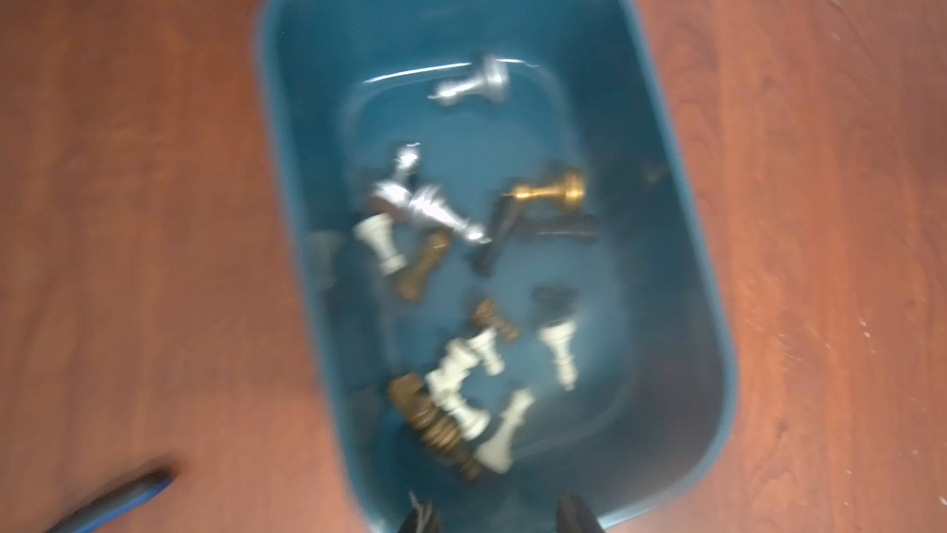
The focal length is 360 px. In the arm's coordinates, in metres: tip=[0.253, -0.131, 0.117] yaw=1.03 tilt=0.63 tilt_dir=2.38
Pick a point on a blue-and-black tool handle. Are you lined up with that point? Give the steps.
Blue-and-black tool handle: at (75, 523)
Where the gripper would land if lowered straight down: (476, 430)
Offset right in the picture ≈ -0.180 m
Offset up in the picture ≈ -0.033 m
Picture right, in the arm's axes = (cos(yaw), sin(yaw)) = (cos(1.03), sin(1.03)) = (0.515, 0.857)
Picture up, in the arm's axes = (-sin(yaw), cos(yaw)) = (-0.857, 0.515)
Move = offset right × picture right + offset up × picture up = -0.180 × (0.515, 0.857) + (-0.033) × (-0.857, 0.515) = (-0.064, -0.171) m
Goal = tip + move = (0.253, -0.131) + (-0.064, -0.171) = (0.189, -0.302) m
Length of the move = √((-0.064)² + (-0.171)²) = 0.183 m
Lined up (within 0.02 m)? 0.183 ≥ 0.02, so no
